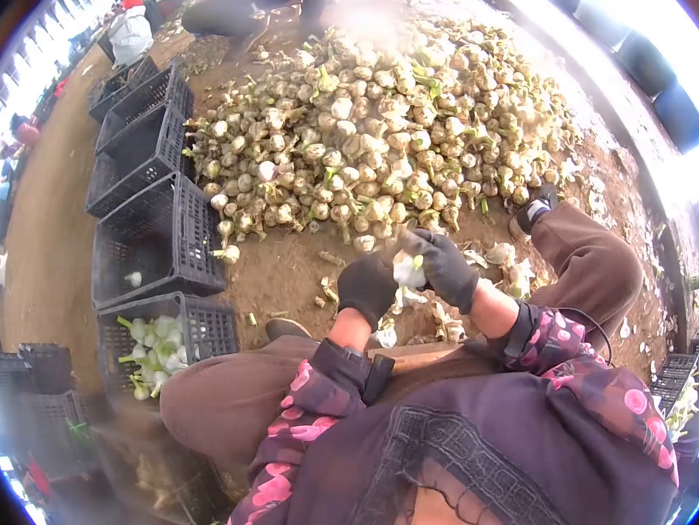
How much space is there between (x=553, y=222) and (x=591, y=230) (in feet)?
0.423

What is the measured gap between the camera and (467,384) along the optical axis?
0.665ft

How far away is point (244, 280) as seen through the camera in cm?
73.6

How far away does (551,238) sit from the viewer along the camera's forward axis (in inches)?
19.11

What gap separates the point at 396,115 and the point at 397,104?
0.150ft

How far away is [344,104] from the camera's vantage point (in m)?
0.604

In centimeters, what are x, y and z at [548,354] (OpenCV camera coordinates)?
(24.8, 11.4, 25.4)

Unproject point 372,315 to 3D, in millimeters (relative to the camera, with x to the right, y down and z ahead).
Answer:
(31, 69, 350)

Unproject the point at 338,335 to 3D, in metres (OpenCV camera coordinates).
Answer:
(-0.014, 0.095, 0.346)

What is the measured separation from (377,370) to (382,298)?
0.330 ft

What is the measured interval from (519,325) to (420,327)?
0.389 metres

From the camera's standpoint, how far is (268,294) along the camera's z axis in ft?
2.354

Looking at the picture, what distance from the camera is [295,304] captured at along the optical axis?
0.705 m

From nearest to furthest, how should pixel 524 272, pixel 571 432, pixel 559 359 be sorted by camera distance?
pixel 571 432, pixel 559 359, pixel 524 272

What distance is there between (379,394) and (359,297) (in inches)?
5.51

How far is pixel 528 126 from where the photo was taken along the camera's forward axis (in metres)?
0.630

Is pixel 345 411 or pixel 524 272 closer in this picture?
pixel 345 411

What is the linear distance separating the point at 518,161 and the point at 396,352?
0.628 meters

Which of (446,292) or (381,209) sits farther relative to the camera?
(381,209)

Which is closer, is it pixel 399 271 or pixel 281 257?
pixel 399 271

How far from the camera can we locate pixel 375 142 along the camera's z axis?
24.98 inches

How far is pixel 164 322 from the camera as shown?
67.0 centimetres

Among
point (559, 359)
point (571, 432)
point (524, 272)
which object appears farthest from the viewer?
point (524, 272)
